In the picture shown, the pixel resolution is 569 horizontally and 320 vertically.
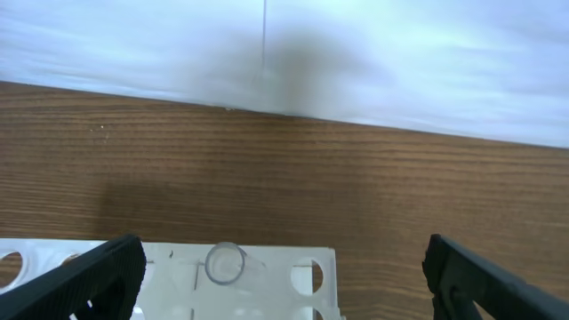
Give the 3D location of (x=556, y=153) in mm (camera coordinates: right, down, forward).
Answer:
(295, -10, 312)

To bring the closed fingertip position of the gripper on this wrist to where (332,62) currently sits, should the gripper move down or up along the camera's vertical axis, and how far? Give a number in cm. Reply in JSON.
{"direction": "up", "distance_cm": 11.1}

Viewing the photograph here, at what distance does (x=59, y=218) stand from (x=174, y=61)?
16.3cm

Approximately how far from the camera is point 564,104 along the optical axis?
0.831 ft

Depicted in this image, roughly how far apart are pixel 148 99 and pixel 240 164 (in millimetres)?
120

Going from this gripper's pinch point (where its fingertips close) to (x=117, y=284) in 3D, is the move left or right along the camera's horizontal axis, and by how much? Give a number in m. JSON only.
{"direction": "left", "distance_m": 0.049}

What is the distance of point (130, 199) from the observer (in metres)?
0.253

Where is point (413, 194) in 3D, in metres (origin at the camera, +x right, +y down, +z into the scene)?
(0.125, 0.030, 0.278)

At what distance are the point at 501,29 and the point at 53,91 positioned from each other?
38.9 centimetres

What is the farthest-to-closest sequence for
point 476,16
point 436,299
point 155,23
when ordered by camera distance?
point 155,23
point 476,16
point 436,299

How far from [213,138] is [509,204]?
11.65 inches

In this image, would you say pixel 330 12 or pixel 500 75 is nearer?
pixel 330 12

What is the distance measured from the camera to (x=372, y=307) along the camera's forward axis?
0.235 meters

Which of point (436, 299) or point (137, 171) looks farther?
point (137, 171)

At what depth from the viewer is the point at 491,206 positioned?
0.280m

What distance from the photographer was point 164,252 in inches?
6.02

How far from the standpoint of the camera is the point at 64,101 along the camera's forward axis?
0.286m

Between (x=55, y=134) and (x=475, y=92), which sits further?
(x=55, y=134)

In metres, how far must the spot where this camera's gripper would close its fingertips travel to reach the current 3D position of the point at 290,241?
0.155

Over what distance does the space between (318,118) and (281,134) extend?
4.4 cm

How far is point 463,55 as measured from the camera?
216 millimetres

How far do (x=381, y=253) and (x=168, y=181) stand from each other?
199 millimetres

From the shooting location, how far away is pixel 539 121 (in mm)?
278

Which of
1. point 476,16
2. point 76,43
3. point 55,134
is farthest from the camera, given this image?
point 55,134

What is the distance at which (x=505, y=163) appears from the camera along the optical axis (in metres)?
0.302

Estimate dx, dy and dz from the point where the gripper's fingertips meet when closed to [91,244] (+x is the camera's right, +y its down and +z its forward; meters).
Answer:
(-0.102, 0.012, 0.053)

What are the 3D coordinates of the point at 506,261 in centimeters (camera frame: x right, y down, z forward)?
(20.0, 8.9, 25.9)
